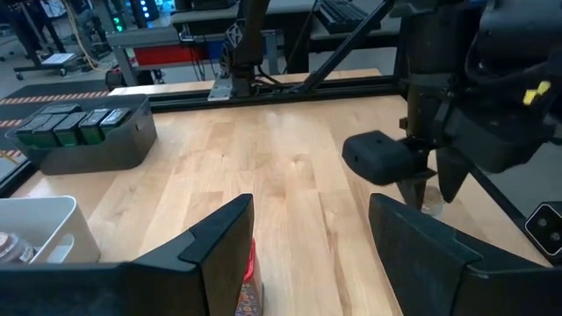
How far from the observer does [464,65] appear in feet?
0.75

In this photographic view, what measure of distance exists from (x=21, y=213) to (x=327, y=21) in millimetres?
897

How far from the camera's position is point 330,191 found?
41.3 centimetres

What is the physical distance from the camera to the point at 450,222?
1.164 ft

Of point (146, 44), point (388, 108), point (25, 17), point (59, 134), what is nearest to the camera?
point (59, 134)

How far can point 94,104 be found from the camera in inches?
20.47

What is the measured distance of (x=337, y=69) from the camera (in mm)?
956

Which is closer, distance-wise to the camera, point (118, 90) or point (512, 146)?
point (512, 146)

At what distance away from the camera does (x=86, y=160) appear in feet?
1.54

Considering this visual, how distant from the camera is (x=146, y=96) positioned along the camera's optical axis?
530mm

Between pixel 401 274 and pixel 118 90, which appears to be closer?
pixel 401 274

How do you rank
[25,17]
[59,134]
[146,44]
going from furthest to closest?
1. [25,17]
2. [146,44]
3. [59,134]

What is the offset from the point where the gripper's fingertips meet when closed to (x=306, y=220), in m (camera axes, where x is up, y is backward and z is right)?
(-0.059, -0.263, 0.021)

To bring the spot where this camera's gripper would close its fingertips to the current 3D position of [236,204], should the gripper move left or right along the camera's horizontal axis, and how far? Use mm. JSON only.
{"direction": "left", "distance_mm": 26}

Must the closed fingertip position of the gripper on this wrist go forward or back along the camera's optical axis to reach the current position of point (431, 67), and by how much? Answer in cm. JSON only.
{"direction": "forward", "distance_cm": 13.0}

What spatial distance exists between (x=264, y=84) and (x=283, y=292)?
1.691 ft

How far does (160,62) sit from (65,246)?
227.9 cm

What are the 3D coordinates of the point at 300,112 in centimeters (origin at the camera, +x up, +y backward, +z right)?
(10.4, -61.5, 3.7)

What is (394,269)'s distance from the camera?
8.7cm

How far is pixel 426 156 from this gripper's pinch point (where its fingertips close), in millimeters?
197

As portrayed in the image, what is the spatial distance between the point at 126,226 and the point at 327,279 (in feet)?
0.90

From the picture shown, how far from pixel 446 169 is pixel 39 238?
0.49 m

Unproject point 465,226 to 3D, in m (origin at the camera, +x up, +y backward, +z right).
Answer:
(-0.080, -0.348, 0.225)

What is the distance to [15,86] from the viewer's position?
351.3cm

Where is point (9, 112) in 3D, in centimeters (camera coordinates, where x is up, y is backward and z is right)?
(49.2, -288.5, -280.9)

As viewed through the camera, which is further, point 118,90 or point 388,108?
point 118,90

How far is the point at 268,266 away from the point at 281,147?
23.8 cm
